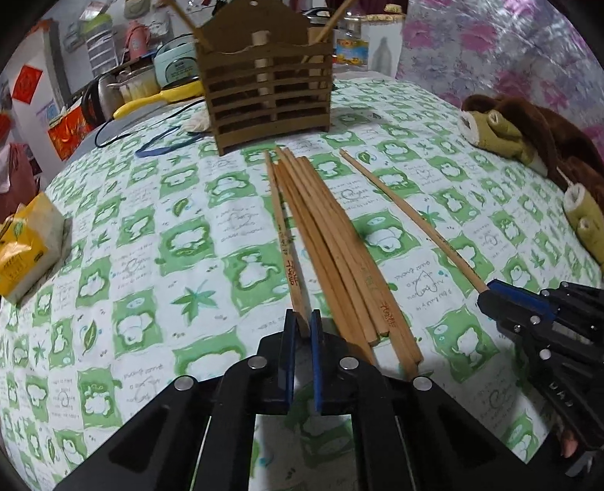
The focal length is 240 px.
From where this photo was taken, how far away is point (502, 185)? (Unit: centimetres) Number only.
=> 21.6
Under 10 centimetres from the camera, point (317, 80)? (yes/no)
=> No.
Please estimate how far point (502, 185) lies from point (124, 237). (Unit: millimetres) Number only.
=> 424
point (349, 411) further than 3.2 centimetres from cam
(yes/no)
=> Yes.
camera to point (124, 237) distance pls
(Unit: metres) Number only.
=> 0.170
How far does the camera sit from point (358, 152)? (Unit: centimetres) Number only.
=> 23.8
